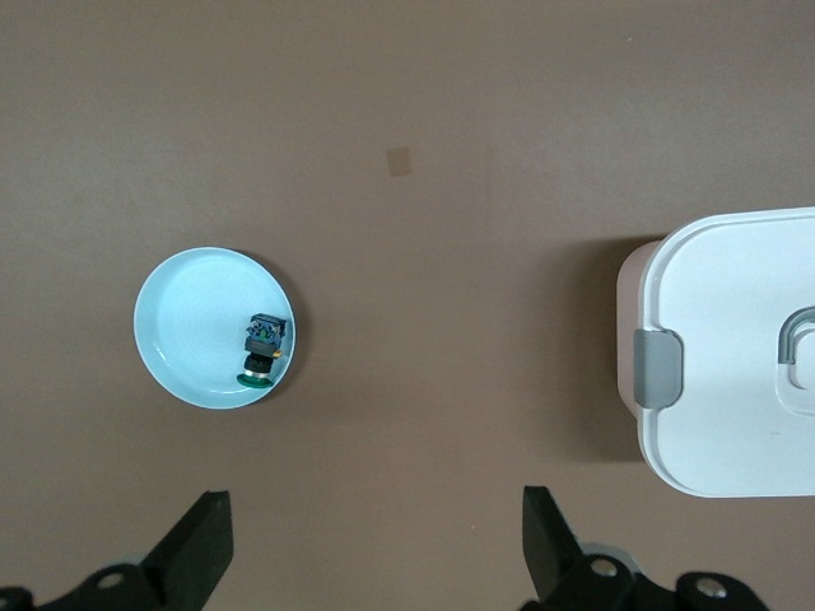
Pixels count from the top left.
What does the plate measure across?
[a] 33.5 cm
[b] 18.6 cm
[b] 18.6 cm
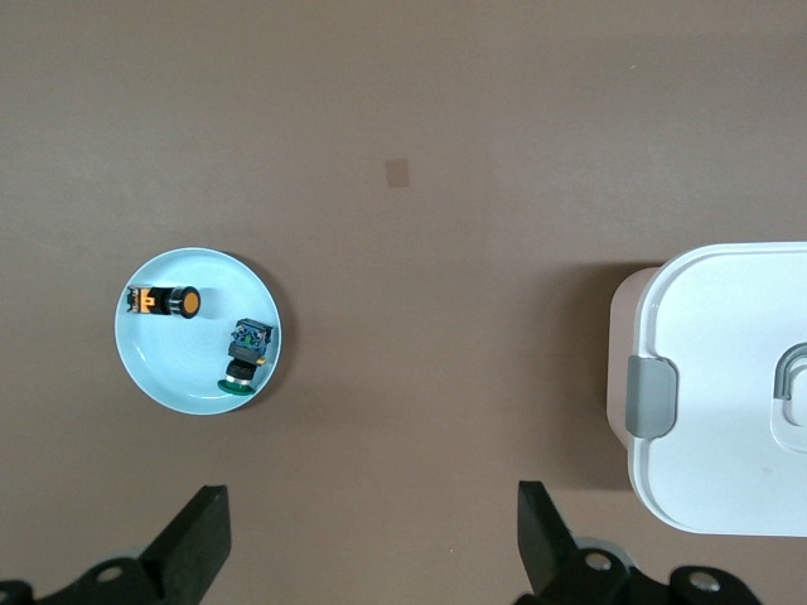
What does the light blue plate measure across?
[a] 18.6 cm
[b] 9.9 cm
[a] 18.6 cm
